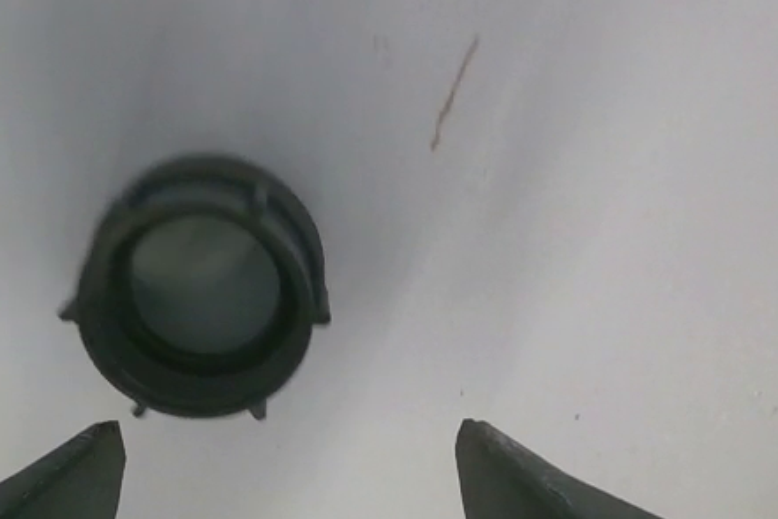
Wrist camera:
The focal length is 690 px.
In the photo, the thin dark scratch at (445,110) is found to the right of the gripper.
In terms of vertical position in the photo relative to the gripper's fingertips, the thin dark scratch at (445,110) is further up.
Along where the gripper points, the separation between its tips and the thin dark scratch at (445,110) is 5.8cm.
